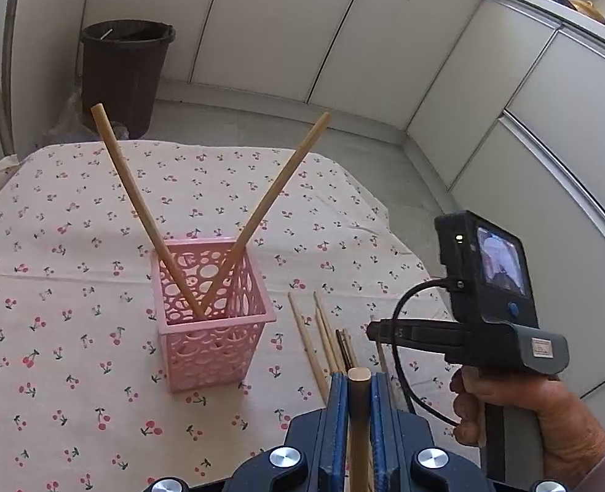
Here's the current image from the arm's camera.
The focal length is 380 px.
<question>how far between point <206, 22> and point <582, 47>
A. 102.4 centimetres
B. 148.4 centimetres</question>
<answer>A.</answer>
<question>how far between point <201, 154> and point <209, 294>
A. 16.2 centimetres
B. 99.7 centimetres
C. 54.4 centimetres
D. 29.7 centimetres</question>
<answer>D.</answer>
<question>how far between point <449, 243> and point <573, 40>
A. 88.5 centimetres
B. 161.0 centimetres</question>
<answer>A.</answer>
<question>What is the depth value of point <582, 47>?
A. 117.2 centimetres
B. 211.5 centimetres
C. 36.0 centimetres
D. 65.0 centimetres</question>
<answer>D.</answer>
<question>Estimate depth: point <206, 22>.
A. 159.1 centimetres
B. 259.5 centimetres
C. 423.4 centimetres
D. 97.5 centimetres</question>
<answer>D.</answer>
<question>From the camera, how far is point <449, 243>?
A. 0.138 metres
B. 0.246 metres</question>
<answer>B.</answer>
